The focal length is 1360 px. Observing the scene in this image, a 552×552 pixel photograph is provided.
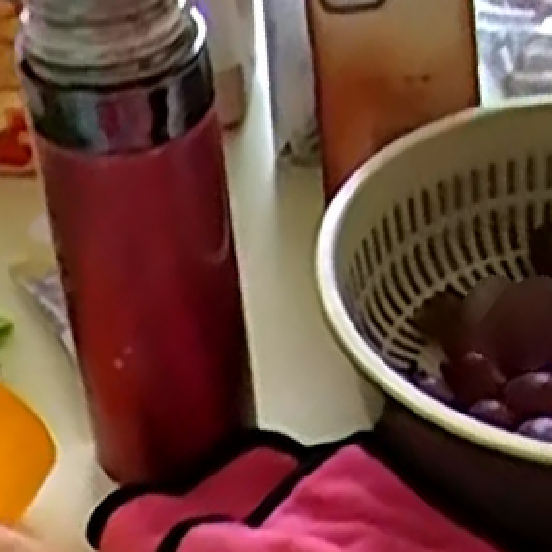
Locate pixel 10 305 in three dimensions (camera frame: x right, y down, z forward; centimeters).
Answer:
(-12.5, 1.4, 64.7)

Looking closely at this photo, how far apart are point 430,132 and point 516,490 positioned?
0.613 feet

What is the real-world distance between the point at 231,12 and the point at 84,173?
0.879ft

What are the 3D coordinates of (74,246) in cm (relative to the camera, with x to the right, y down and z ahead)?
(-7.1, -1.0, 48.6)

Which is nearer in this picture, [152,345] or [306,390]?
[152,345]

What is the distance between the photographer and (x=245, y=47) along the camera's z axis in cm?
72.3

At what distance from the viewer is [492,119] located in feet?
2.007

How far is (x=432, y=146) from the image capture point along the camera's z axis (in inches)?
23.32

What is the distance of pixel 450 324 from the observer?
60.2cm

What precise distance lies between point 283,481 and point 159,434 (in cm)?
5.3

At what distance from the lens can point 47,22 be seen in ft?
1.446

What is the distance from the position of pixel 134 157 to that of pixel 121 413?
114 mm

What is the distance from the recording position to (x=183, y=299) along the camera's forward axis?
0.511 metres

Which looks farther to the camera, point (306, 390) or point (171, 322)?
point (306, 390)

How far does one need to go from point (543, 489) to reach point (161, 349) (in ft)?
0.502

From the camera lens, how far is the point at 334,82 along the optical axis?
640 mm

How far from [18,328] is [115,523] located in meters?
0.158

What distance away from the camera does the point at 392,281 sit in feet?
1.978

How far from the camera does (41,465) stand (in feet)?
1.718

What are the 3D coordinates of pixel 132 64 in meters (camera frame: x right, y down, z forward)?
(-0.046, -0.067, 0.448)
